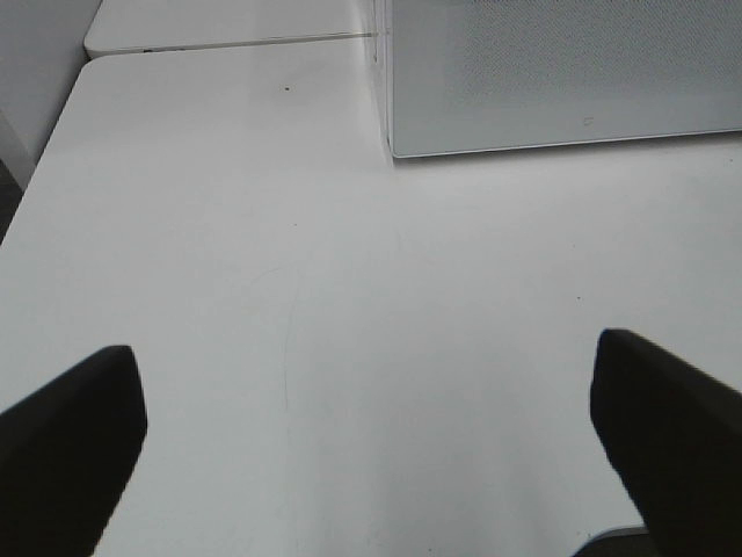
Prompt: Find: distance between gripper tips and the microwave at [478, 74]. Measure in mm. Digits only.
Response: 393

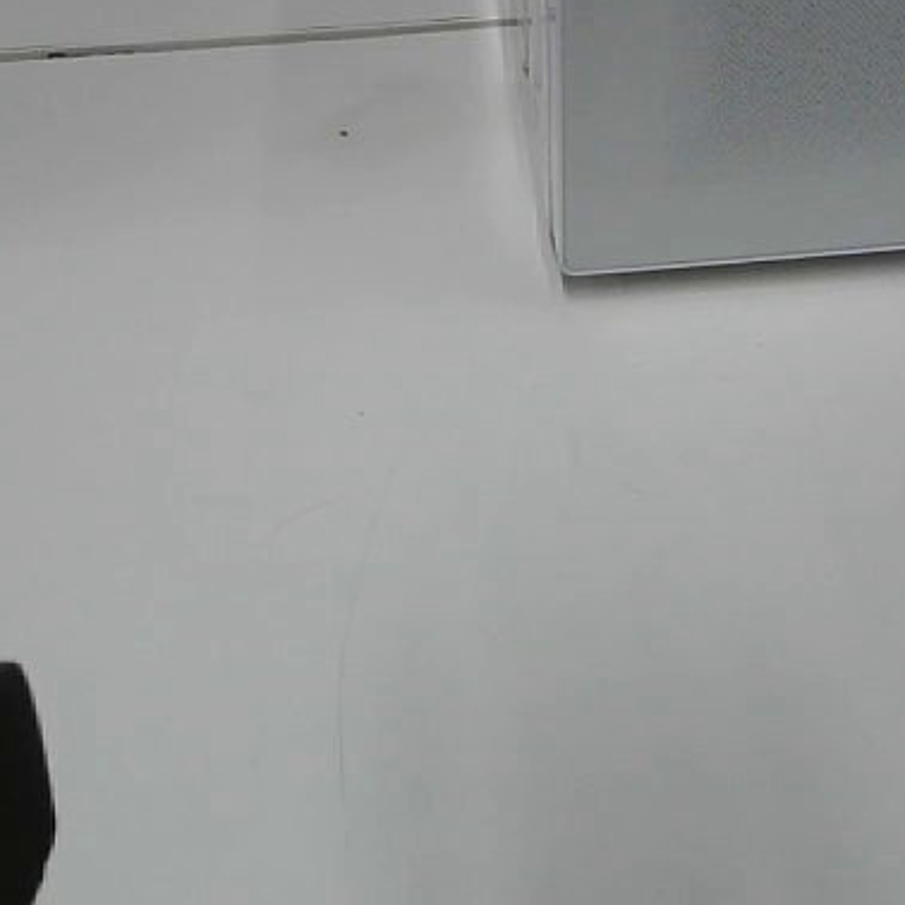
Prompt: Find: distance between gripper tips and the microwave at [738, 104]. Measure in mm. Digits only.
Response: 394

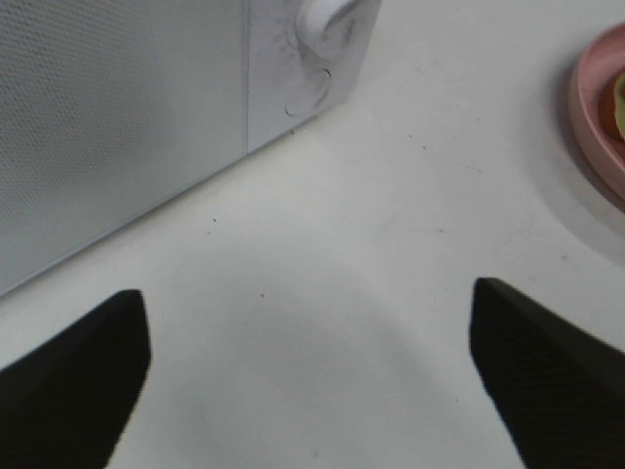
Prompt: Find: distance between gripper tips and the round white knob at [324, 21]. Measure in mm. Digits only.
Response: 161

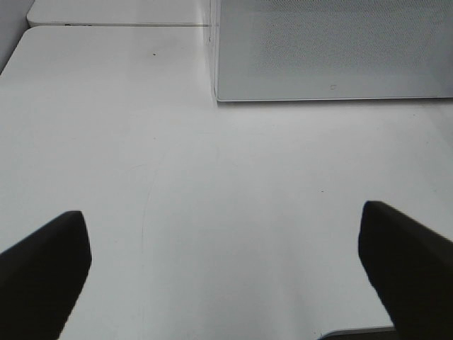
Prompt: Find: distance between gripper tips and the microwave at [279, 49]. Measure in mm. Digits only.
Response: 409

